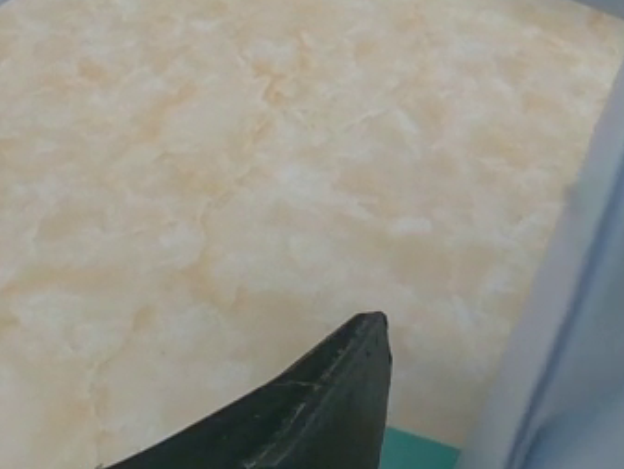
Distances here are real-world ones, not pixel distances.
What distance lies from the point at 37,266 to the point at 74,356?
5.6cm

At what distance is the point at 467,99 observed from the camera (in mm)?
520

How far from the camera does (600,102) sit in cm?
52.7

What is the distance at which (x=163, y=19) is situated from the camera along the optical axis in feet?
1.811

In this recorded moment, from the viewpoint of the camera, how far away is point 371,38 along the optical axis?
1.826ft

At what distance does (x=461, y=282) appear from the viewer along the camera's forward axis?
41.5cm

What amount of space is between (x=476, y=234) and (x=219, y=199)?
139 mm

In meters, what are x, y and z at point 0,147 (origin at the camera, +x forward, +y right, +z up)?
(0.463, -0.157, 0.045)

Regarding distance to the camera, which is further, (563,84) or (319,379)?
(563,84)

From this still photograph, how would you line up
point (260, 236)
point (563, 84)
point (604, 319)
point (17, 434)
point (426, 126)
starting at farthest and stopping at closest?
point (563, 84) → point (426, 126) → point (260, 236) → point (17, 434) → point (604, 319)

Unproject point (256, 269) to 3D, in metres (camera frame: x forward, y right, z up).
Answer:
(0.416, -0.025, -0.018)

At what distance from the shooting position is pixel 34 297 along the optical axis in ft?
1.310

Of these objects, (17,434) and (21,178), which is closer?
(17,434)

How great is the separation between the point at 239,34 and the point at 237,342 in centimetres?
24.1

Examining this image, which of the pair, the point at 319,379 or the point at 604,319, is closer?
the point at 604,319

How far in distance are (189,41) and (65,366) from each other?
0.798ft

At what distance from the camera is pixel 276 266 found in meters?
0.418

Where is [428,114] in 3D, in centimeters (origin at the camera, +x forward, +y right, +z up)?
(50.5, 7.4, 7.6)

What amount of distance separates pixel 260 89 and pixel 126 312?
177 millimetres

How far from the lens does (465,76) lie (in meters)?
0.534

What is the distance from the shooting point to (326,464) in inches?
3.95

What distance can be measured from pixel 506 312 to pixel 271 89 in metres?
0.208

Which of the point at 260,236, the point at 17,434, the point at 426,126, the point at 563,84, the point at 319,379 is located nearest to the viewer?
the point at 319,379
